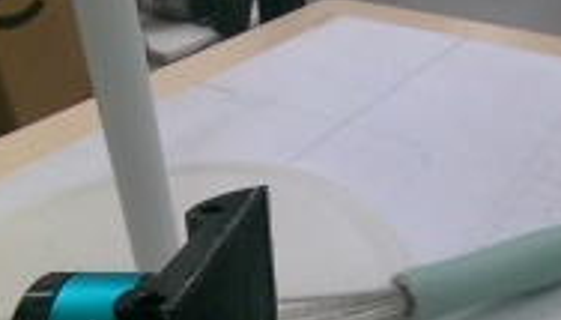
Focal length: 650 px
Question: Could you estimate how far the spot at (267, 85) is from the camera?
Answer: 495 mm

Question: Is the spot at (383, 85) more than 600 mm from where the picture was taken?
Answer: no

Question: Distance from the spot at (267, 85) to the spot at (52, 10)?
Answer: 1468 mm

